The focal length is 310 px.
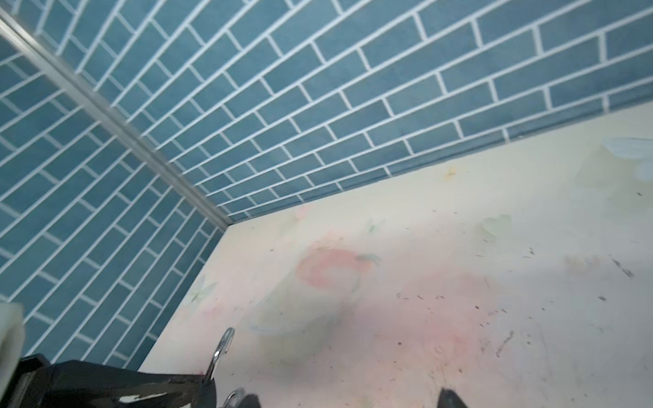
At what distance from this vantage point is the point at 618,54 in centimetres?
37.3

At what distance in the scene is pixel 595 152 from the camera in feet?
1.185

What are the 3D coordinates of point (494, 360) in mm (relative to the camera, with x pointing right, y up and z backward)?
(161, -141, -274)

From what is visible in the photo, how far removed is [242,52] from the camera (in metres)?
0.561

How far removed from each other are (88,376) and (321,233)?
1.453 feet

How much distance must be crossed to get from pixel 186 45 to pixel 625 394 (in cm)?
72.7

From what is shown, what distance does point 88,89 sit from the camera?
2.496 feet

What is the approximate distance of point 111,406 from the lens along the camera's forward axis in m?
0.192

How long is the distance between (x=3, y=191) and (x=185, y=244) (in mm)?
357

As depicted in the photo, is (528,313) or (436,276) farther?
(436,276)

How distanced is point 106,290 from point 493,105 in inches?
33.74

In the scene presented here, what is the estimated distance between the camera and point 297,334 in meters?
0.453

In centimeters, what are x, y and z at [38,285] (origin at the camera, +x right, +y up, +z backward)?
(-57.0, -15.4, -63.5)

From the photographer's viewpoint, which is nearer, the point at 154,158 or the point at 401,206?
the point at 401,206

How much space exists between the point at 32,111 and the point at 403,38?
761 millimetres

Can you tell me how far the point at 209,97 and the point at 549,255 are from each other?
637 millimetres

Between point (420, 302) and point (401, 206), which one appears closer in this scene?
point (420, 302)

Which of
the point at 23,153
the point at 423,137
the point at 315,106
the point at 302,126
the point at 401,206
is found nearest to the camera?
the point at 401,206

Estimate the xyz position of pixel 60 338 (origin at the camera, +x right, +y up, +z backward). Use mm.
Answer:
(-539, -258, -639)

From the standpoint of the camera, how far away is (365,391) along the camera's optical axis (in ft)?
1.080

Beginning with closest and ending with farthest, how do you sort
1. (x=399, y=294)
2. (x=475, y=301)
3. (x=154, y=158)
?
(x=475, y=301)
(x=399, y=294)
(x=154, y=158)

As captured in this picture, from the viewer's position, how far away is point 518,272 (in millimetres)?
319

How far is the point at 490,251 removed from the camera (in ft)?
1.168
